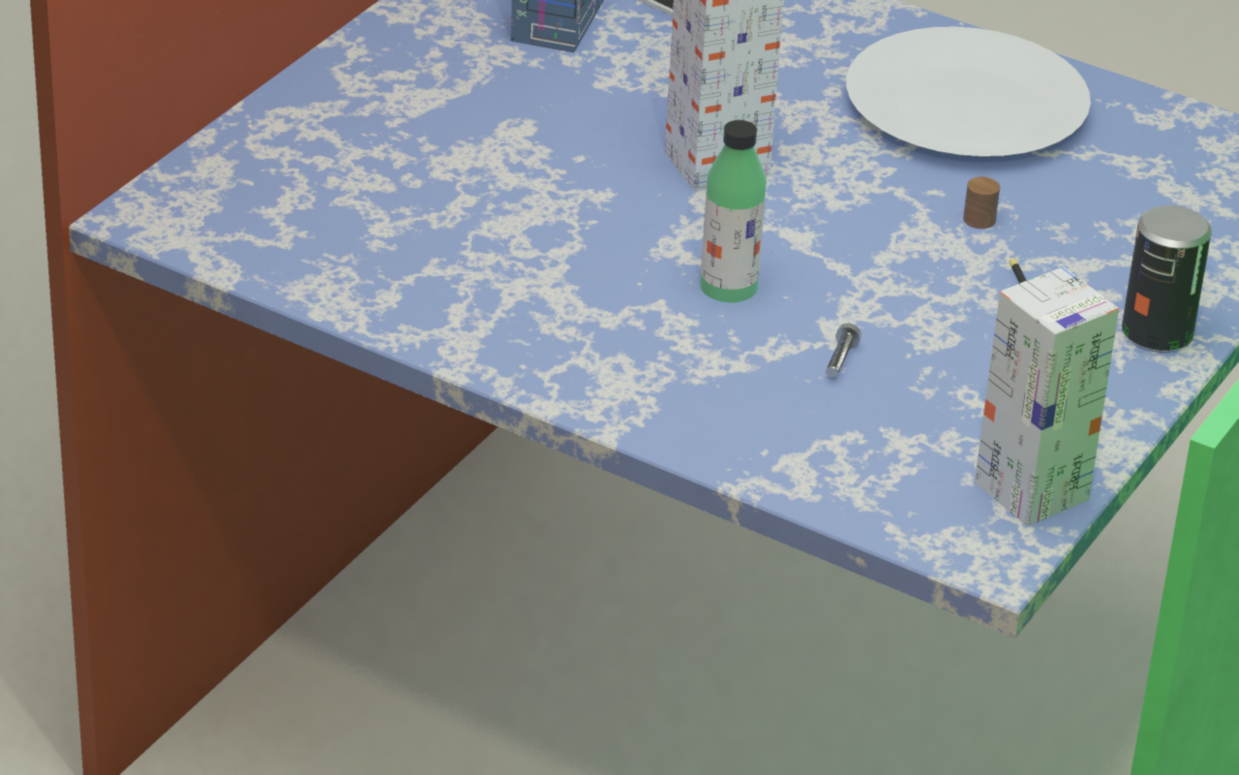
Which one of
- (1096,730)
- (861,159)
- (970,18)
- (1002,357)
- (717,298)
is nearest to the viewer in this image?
(1002,357)

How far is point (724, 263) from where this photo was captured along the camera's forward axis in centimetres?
312.8

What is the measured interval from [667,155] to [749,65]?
15.4 cm

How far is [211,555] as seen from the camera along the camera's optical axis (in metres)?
3.661

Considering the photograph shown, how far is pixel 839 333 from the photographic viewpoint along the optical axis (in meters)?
3.098

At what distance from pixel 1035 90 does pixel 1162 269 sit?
1.477 ft

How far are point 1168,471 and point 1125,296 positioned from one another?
3.295 ft

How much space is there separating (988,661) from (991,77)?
2.387 feet

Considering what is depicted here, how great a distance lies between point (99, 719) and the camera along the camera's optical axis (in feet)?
11.725

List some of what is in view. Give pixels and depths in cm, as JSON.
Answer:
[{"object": "can", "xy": [1165, 278], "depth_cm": 306.7}, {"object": "bottle", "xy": [734, 217], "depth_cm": 309.8}]

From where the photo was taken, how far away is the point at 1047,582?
9.384 ft

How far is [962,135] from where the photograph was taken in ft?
11.137

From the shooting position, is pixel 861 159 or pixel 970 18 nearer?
pixel 861 159

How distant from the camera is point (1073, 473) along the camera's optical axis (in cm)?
290.6

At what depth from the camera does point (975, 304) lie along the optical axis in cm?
316.8

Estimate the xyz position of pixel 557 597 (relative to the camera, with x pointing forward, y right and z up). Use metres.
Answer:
(3.918, -0.071, -0.239)

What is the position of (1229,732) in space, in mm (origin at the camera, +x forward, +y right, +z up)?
(3010, 535, -303)

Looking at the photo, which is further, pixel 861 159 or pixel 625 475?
pixel 861 159
